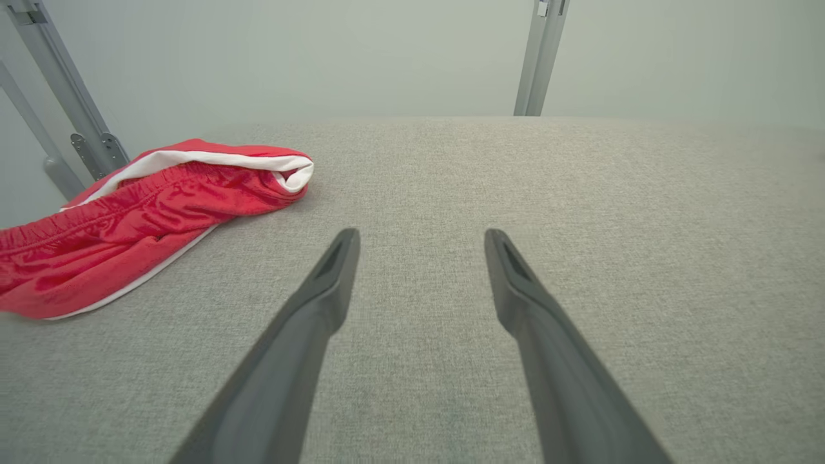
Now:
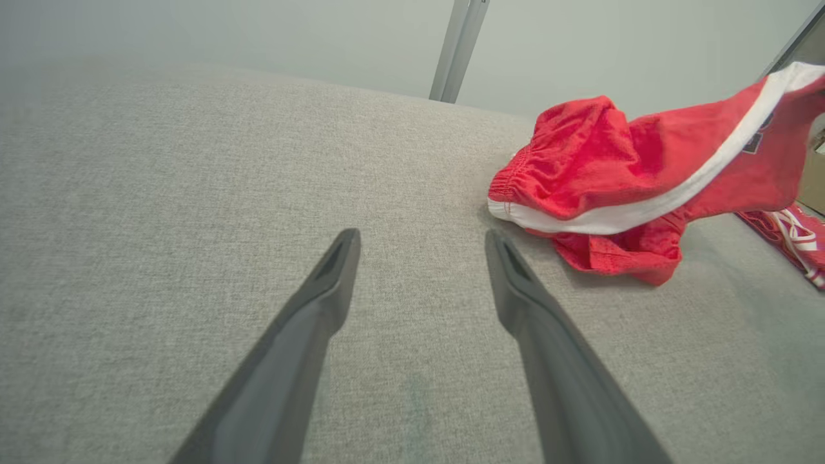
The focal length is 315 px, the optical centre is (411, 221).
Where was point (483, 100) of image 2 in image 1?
[570, 108]
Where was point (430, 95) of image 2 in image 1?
[515, 112]
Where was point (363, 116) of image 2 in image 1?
[464, 140]
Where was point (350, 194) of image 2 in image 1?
[466, 204]
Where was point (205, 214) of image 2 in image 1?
[362, 226]
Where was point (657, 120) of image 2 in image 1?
moved
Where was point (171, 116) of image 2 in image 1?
[321, 159]
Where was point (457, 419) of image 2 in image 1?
hidden
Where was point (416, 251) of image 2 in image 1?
[531, 246]
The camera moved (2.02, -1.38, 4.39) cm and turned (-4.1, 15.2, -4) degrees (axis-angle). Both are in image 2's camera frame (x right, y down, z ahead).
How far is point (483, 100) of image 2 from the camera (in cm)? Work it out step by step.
Match in image 1: (570, 108)
Lens distortion: small
With the camera's turn undone = (570, 108) rotated by (4.1, -15.2, 4) degrees = (486, 102)
Parallax in x = 486 − 483 = 3 px, too small to triangulate
Depth ≈ 78.2 cm
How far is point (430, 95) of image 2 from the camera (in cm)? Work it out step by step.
Match in image 1: (515, 112)
Lens distortion: small
With the camera's turn undone = (515, 112) rotated by (4.1, -15.2, 4) degrees = (437, 97)
Parallax in x = 437 − 430 = 7 px, too small to triangulate
Depth ≈ 73.8 cm
